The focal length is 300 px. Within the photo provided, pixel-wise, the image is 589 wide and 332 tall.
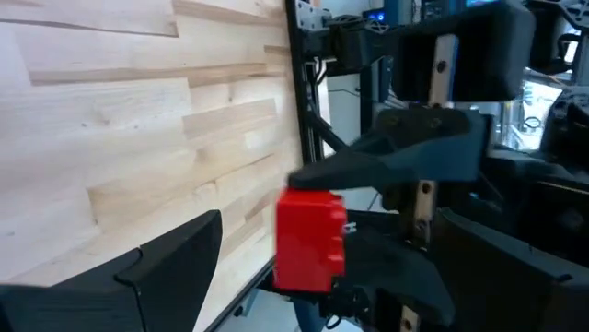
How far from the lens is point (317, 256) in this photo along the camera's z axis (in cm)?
10.0

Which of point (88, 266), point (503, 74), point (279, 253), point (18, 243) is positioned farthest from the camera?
point (88, 266)

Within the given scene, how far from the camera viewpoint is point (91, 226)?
0.260 metres

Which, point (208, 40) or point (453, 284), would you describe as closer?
point (453, 284)

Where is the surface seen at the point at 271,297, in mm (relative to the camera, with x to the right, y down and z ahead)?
(-183, 901, 2087)

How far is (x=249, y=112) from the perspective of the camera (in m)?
0.465

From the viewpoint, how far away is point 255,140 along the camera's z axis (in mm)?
483

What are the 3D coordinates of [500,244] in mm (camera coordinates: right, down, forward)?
(52, 19, 75)

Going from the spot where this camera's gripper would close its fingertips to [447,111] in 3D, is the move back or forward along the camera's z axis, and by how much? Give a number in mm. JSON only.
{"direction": "forward", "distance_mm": 21}

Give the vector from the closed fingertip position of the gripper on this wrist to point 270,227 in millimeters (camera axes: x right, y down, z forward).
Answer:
(-58, 84, 417)

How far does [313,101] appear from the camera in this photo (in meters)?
0.630

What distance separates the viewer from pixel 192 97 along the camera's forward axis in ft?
1.187

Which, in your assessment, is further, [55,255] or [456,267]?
[55,255]

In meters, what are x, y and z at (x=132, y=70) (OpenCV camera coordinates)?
(-0.162, -0.097, 0.291)

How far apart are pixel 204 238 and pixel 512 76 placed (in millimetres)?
139

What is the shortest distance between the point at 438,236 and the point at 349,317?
0.707m

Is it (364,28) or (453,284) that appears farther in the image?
(364,28)

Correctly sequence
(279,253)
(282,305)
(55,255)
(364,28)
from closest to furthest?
(279,253) → (55,255) → (364,28) → (282,305)

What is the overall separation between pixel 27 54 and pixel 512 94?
12.22 inches

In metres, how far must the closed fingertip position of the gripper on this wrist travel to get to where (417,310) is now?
0.079

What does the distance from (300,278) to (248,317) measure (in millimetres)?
1997

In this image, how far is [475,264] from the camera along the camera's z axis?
0.081m

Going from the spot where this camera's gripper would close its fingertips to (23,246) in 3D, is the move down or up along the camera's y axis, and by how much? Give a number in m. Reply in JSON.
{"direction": "down", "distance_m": 0.038}

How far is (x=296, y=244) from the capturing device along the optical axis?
9.9cm

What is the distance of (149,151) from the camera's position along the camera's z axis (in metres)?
0.310

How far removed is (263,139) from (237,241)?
0.557 feet

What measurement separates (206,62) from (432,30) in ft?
0.999
